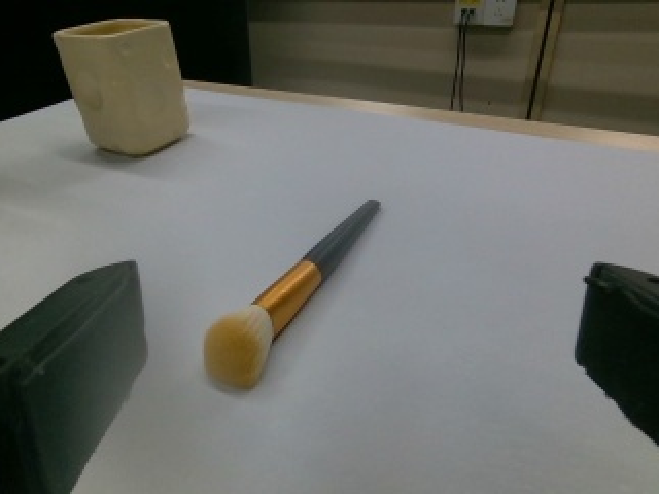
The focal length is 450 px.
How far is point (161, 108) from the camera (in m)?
0.419
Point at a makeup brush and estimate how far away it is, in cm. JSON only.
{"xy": [237, 338], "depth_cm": 19.3}
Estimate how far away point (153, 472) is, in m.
0.168
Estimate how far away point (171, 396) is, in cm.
19.7
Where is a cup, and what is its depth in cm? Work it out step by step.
Position in the image: (118, 54)
Opposite edges: (75, 98), (180, 74)
Apparent size = sqrt((180 - 75)**2 + (98 - 74)**2) = 108 px
Actual size ~ 9.6 cm
Distance = focal length * actual size / apparent size = 450 * 9.6 / 108 = 40.0 cm
